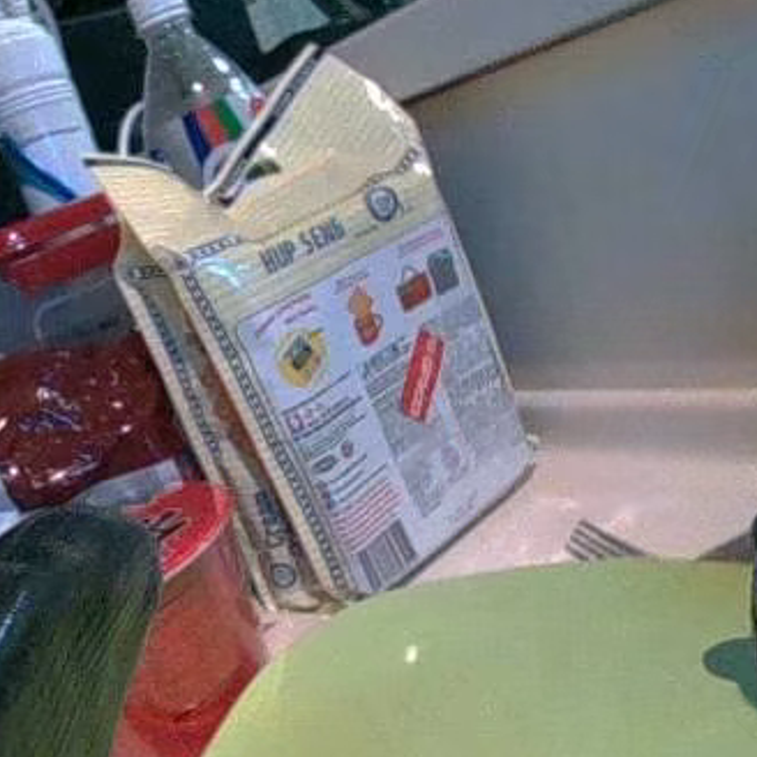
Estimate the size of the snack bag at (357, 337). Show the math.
Physical size ~ 21.1 cm
Edges: (252, 144), (461, 527)
Apparent size = sqrt((461 - 252)**2 + (527 - 144)**2) = 436 px
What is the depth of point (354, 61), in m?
0.447
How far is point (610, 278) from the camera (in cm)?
43.9
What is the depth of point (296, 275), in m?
0.396
